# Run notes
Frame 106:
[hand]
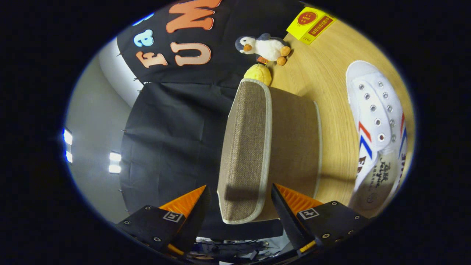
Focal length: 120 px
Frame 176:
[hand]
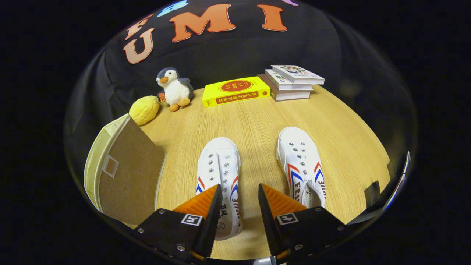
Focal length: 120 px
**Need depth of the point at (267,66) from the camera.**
0.595 meters

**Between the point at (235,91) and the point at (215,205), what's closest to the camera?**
the point at (215,205)

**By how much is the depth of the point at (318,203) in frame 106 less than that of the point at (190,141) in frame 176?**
0.249 meters

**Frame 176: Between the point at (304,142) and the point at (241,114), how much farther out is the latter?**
0.167 meters

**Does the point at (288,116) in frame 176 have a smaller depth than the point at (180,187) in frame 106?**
yes

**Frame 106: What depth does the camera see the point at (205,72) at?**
0.888 meters

